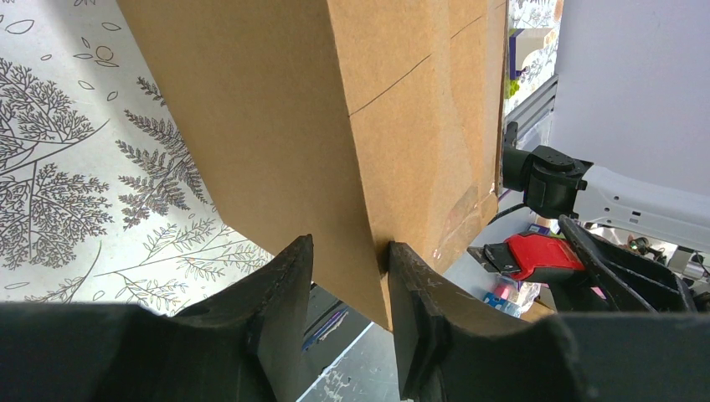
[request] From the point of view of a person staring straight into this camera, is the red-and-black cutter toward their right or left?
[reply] Left.
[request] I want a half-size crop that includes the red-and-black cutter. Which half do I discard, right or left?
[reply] Left.
